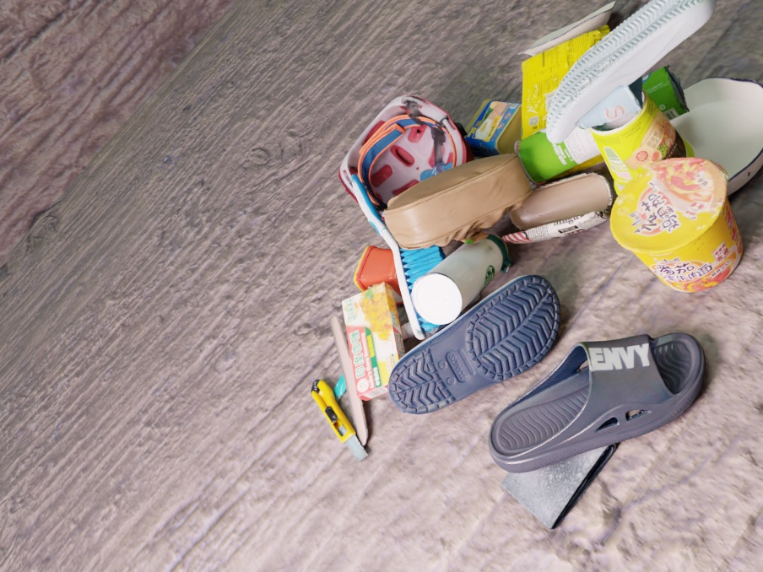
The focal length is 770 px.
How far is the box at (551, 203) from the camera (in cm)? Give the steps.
Opposite edges: (502, 236), (612, 203)
Physical size parallel to the image plane ≈ 16.0 cm
Apparent size = √((612 - 502)² + (236 - 203)²) = 115 px
Depth = focal length · physical size / apparent size = 770 · 16.0 / 115 = 107.1 cm
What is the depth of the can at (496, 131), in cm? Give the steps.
Opposite edges: (492, 99), (492, 156)
Physical size parallel to the image plane ≈ 9.4 cm
Apparent size = 156 - 99 = 57 px
Depth = focal length · physical size / apparent size = 770 · 9.4 / 57 = 127.0 cm
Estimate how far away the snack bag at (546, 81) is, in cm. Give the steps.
Opposite edges: (566, 40), (558, 178)
Physical size parallel to the image plane ≈ 21.2 cm
Apparent size = √((566 - 558)² + (178 - 40)²) = 138 px
Depth = focal length · physical size / apparent size = 770 · 21.2 / 138 = 118.3 cm
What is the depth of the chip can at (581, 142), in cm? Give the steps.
Opposite edges: (525, 169), (682, 89)
Physical size parallel to the image plane ≈ 24.2 cm
Apparent size = √((682 - 525)² + (169 - 89)²) = 176 px
Depth = focal length · physical size / apparent size = 770 · 24.2 / 176 = 105.9 cm
